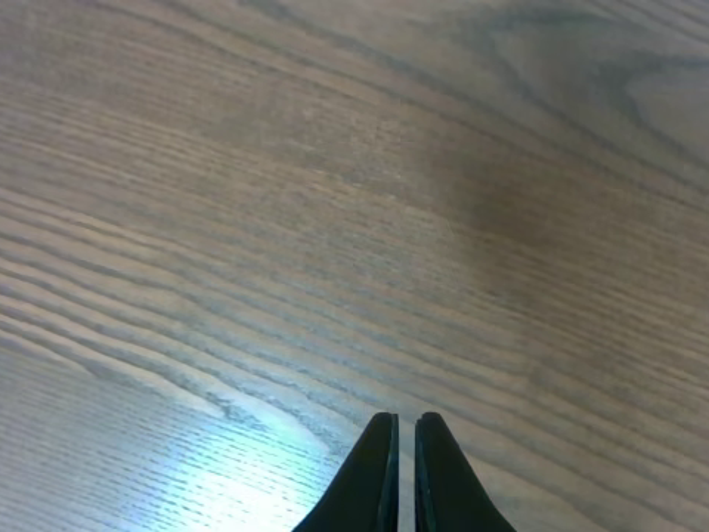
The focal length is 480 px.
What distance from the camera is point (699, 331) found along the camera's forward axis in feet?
0.816

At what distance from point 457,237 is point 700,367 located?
0.506 feet

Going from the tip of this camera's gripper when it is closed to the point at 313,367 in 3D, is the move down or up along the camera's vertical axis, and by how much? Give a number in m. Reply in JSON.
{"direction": "down", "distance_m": 0.021}

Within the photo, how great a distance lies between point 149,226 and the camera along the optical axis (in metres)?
0.278

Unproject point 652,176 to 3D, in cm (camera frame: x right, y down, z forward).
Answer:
(17.1, -5.2, 25.9)

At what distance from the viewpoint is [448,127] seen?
0.270 meters

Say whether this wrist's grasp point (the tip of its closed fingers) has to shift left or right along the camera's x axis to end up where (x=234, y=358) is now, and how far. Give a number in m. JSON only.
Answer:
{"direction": "left", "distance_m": 0.073}

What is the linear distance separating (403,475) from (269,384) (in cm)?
8.6

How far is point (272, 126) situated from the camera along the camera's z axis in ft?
0.913

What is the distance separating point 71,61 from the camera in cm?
29.1

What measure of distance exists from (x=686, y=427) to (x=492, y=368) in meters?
0.112

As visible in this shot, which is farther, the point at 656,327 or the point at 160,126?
the point at 160,126

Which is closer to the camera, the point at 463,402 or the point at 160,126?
the point at 463,402

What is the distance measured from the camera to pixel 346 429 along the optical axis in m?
0.258

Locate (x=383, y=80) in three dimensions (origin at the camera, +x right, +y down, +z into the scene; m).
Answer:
(0.017, -0.107, 0.276)

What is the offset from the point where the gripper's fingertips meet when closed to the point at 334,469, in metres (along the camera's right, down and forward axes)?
(-0.019, 0.074, 0.162)

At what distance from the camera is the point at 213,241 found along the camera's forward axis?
0.274 meters

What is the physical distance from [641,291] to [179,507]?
0.277 meters

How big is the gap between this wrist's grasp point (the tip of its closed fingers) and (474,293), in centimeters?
17.6

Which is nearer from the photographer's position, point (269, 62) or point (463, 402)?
point (463, 402)

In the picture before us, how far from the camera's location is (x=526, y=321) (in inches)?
10.10

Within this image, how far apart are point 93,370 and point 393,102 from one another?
0.221 metres

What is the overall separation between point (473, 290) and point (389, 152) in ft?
0.297

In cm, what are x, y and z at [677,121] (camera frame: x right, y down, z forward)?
(18.8, -8.4, 26.1)

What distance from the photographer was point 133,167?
0.282m
